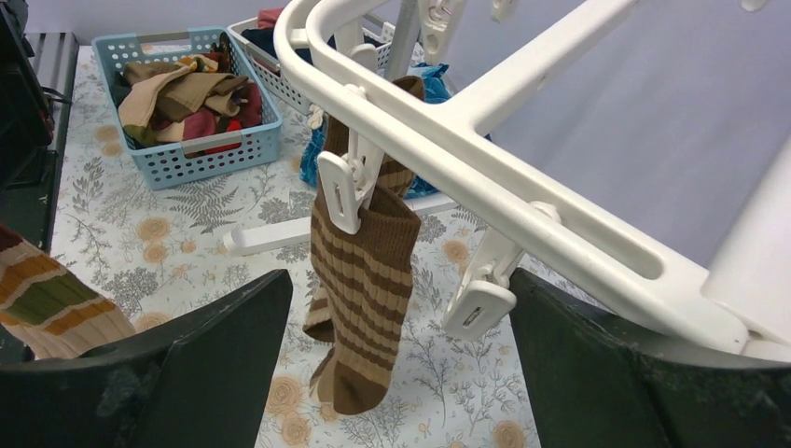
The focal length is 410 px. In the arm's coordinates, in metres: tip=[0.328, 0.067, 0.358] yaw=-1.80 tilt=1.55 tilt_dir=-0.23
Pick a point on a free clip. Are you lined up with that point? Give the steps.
Free clip: pixel (479, 302)
Going straight down, the gripper lands: below the image
Gap right in the image ~ 0.030 m
Gap up in the image ~ -0.008 m (measured parallel to the ground, though from here the point appears above the landing spot)
Image right, in the arm's axes = (cos(yaw), sin(yaw)) = (cos(-1.80), sin(-1.80)) = (-0.227, -0.974)
Image up, in the arm's axes = (-sin(yaw), cos(yaw)) = (0.974, -0.227)
Move = gap right * image right + gap up * image up = 0.030 * (-0.227, -0.974) + (-0.008) * (0.974, -0.227) = (-0.015, -0.027) m
Target = tip + move = (0.328, 0.067) + (-0.015, -0.027) = (0.313, 0.040) m
Distance to move = sqrt((-0.015)**2 + (-0.027)**2) = 0.031 m
Lined up (within 0.02 m)? 0.031 >= 0.02, so no
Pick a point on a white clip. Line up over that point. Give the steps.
White clip: pixel (340, 191)
Going straight down, the gripper lands: below the image
Gap right in the image ~ -0.025 m
Gap up in the image ~ 0.039 m
Image right, in the arm's axes = (cos(yaw), sin(yaw)) = (cos(-1.80), sin(-1.80)) = (-0.227, -0.974)
Image up, in the arm's axes = (-sin(yaw), cos(yaw)) = (0.974, -0.227)
Move = gap right * image right + gap up * image up = -0.025 * (-0.227, -0.974) + 0.039 * (0.974, -0.227) = (0.044, 0.015) m
Target = tip + move = (0.328, 0.067) + (0.044, 0.015) = (0.372, 0.082) m
Distance to move = sqrt(0.044**2 + 0.015**2) = 0.046 m
Already lined up (within 0.02 m)? 0.046 >= 0.02, so no
